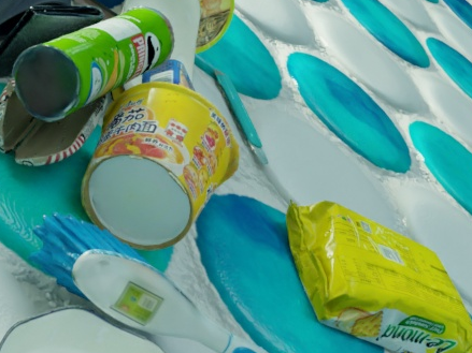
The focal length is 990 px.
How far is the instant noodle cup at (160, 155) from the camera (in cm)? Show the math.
Edge pixels: (199, 94), (108, 231)
Actual size across the view: about 15.7 cm
Size in the image = sqrt((199 - 108)^2 + (231 - 94)^2) = 164 px
Distance from the camera = focal length * actual size / size in the image = 990 * 15.7 / 164 = 94.8 cm
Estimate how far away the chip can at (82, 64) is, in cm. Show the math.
Edge pixels: (17, 98), (164, 18)
Actual size across the view: about 16.4 cm
Size in the image = sqrt((164 - 17)^2 + (98 - 18)^2) = 167 px
Distance from the camera = focal length * actual size / size in the image = 990 * 16.4 / 167 = 97.2 cm
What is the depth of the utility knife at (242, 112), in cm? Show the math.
Edge pixels: (217, 69), (265, 165)
Actual size across the view: about 14.0 cm
Size in the image = sqrt((265 - 217)^2 + (165 - 69)^2) = 107 px
Distance from the camera = focal length * actual size / size in the image = 990 * 14.0 / 107 = 129.5 cm
